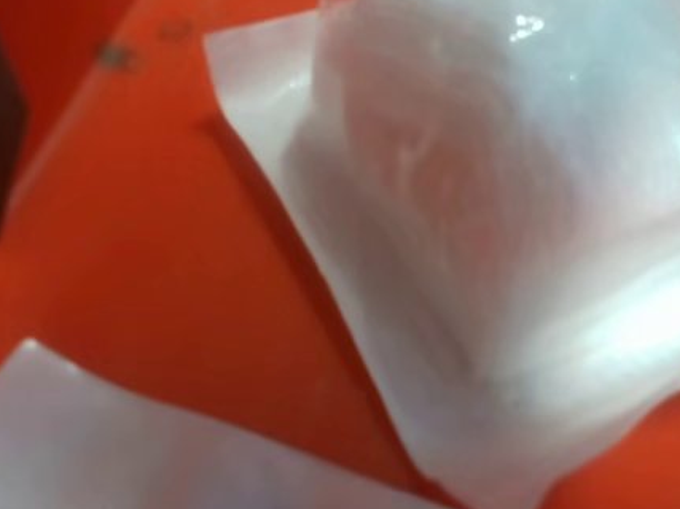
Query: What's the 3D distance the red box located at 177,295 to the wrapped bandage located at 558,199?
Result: 1.9 inches
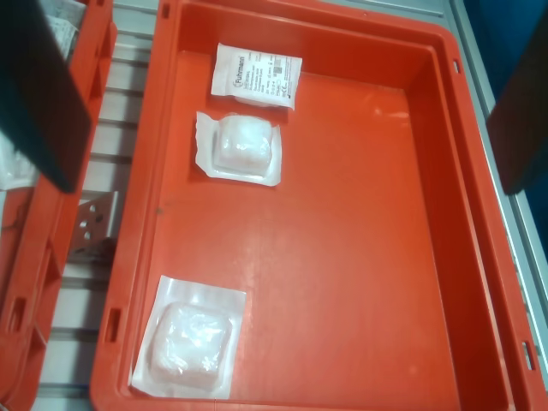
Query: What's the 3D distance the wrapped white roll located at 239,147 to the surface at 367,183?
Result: 5.4 inches
